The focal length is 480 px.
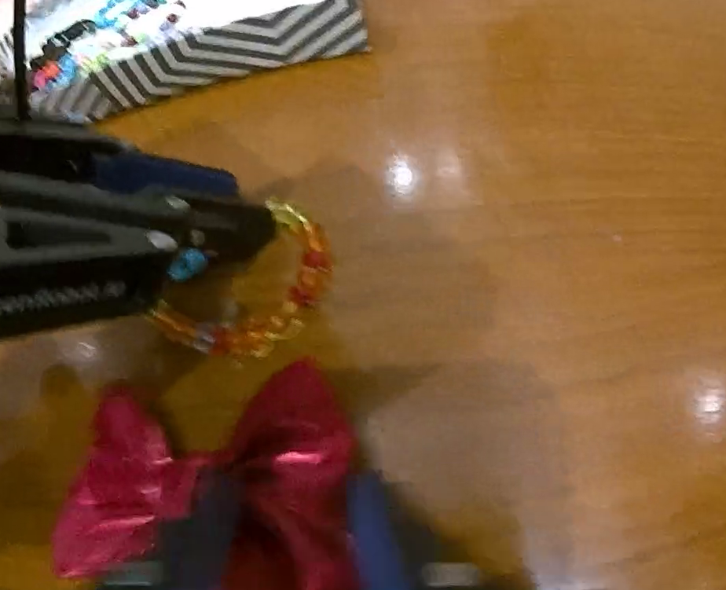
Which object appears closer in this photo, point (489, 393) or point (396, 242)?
point (489, 393)

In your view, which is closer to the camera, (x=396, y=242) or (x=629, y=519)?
(x=629, y=519)

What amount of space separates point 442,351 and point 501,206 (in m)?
0.060

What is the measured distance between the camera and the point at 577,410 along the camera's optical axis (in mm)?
129

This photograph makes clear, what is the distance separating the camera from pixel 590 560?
0.108m

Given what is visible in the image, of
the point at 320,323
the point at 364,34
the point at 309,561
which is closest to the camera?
the point at 309,561

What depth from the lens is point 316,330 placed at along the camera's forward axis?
15.5 centimetres

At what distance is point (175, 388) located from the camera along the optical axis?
15.3cm

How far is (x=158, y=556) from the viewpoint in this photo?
0.242 feet

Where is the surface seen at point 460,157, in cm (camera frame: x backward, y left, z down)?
(-18.1, -3.9, -5.4)

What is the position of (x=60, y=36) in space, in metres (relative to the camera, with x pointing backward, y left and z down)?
(-0.325, 0.255, -0.246)

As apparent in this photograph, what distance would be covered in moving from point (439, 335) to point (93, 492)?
12.5 cm

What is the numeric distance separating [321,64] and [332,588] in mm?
229

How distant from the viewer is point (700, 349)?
0.130m

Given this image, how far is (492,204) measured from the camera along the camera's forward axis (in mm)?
168

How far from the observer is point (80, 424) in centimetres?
15.2

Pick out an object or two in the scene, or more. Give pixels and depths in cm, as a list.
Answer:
- red bow (293,528): 10.5 cm

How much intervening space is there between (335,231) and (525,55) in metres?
0.139
